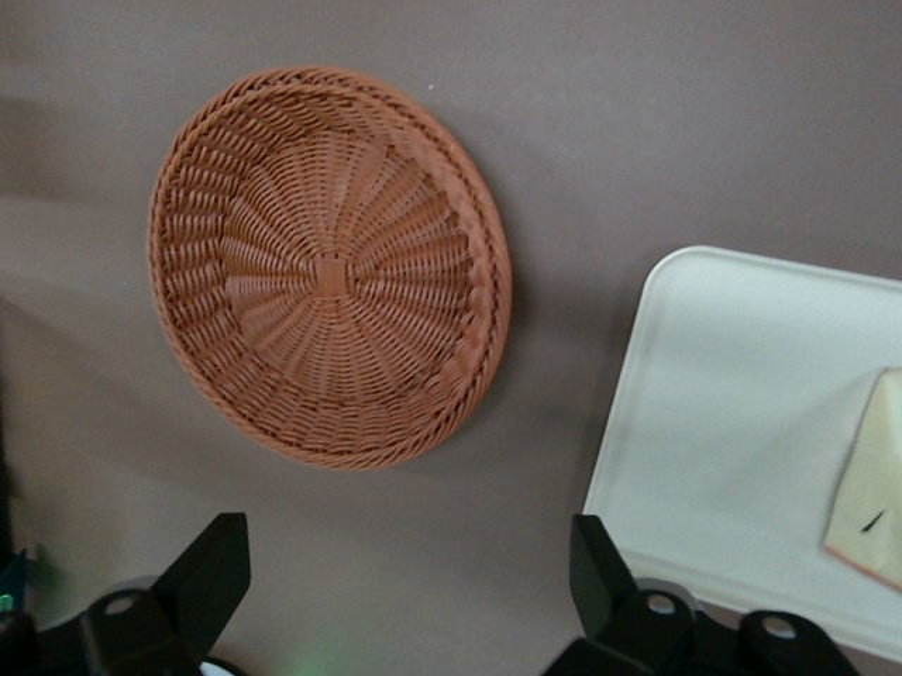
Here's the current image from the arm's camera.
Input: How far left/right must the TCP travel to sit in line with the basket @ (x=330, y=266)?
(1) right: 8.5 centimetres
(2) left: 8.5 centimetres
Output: (2) left: 8.5 centimetres
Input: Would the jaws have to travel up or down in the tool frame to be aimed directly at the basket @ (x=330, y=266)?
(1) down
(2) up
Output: (2) up
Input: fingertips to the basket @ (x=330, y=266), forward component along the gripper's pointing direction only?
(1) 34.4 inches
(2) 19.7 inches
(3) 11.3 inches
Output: (3) 11.3 inches
